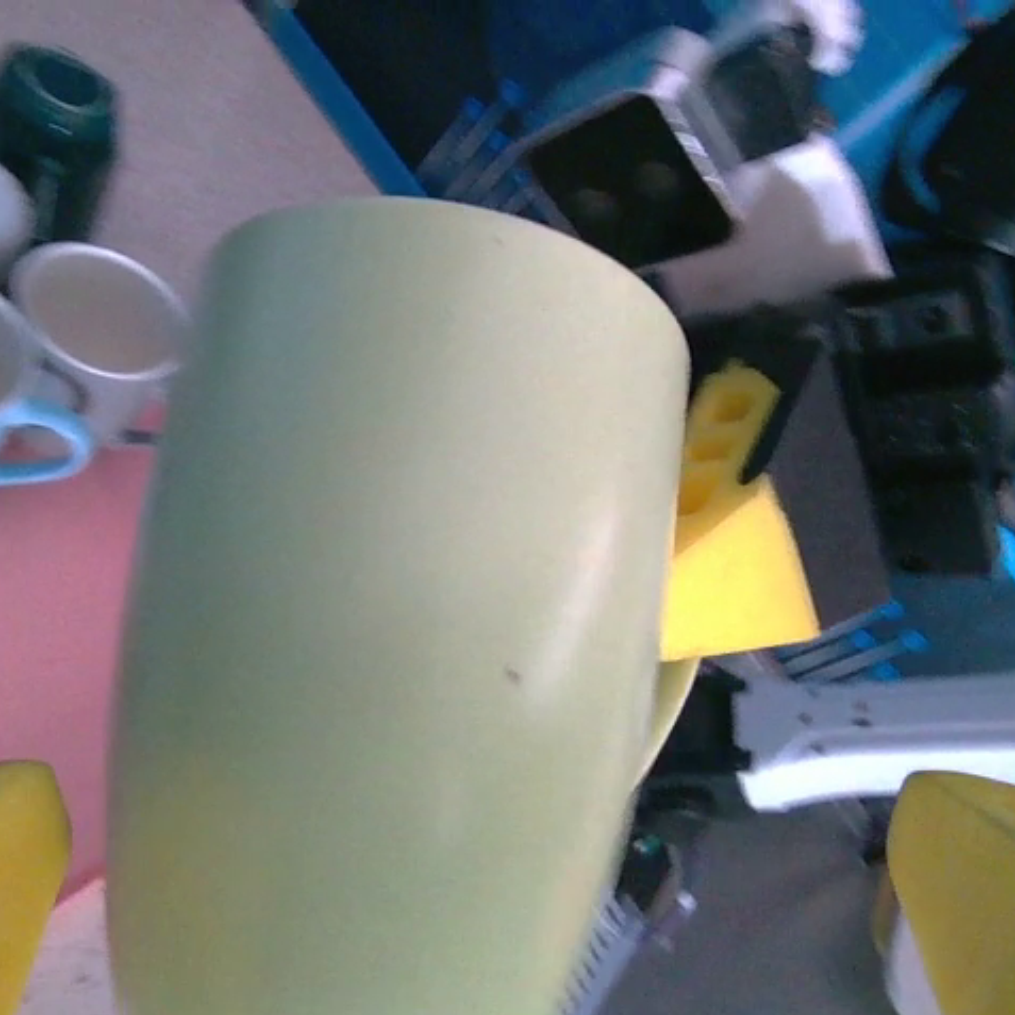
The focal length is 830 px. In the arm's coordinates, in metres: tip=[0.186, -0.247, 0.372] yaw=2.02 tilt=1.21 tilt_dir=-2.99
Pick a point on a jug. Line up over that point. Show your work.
Jug: pixel (390, 713)
Going straight down, the gripper lands at: (475, 813)
Error right in the image ≈ -0.013 m
Error up in the image ≈ 0.007 m
Image right, in the arm's axes = (cos(yaw), sin(yaw)) = (cos(2.02), sin(2.02)) = (-0.434, 0.901)
Image up, in the arm's axes = (-sin(yaw), cos(yaw)) = (-0.901, -0.434)
Move = error right × image right + error up × image up = -0.013 × (-0.434, 0.901) + 0.007 × (-0.901, -0.434) = (-0.001, -0.015) m
Goal = tip + move = (0.186, -0.247) + (-0.001, -0.015) = (0.185, -0.262) m
Distance to move = √((-0.001)² + (-0.015)²) = 0.015 m
Lined up before moving (within 0.02 m)? 0.015 < 0.02, so yes
